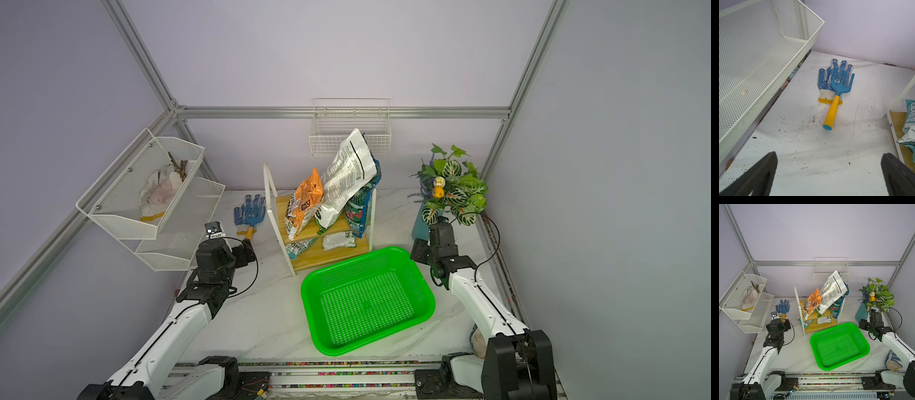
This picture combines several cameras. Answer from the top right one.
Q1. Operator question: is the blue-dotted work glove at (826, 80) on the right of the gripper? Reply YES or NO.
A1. NO

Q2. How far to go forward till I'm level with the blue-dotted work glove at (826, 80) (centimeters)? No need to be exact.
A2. 32

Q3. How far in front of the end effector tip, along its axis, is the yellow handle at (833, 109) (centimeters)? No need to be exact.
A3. 20

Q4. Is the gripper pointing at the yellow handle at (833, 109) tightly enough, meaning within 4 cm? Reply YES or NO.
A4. NO

